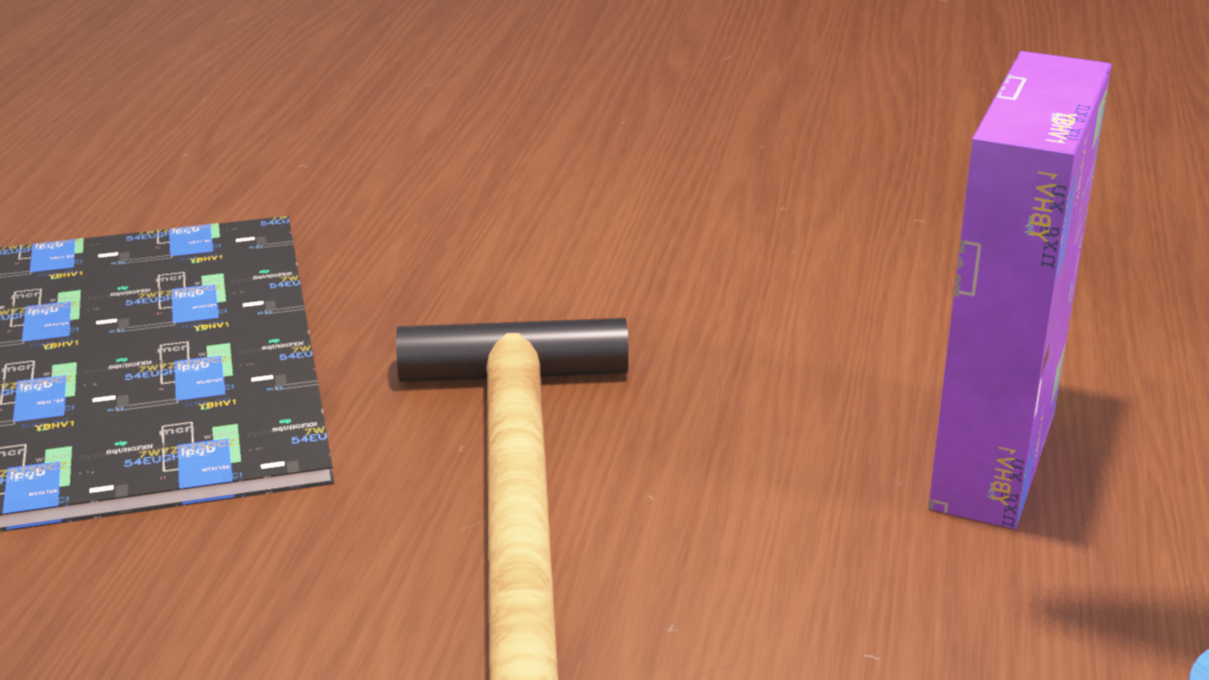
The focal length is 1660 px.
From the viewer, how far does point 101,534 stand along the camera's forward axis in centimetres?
69.9

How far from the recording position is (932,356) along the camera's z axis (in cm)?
81.7

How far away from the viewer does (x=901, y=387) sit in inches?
31.23

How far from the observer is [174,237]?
35.77 inches

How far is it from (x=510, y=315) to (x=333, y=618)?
0.792 ft

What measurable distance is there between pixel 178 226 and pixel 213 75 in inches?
8.90

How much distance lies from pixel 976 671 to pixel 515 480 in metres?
0.199

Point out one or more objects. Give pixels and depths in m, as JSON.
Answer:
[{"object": "hammer", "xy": [516, 458], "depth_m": 0.701}]

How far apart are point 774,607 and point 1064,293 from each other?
178 millimetres

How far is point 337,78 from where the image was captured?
112.6 centimetres

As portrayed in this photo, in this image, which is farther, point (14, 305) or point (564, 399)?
point (14, 305)

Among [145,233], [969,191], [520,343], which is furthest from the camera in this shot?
[145,233]

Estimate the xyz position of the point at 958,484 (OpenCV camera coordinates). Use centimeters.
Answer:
(14.9, 6.1, 69.8)

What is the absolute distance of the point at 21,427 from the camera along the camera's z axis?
751mm

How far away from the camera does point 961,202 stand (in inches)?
37.85

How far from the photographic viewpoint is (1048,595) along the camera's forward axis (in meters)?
0.662

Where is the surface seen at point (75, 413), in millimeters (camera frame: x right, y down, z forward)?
(-243, 34, 761)

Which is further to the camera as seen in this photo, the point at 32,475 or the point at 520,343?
the point at 520,343
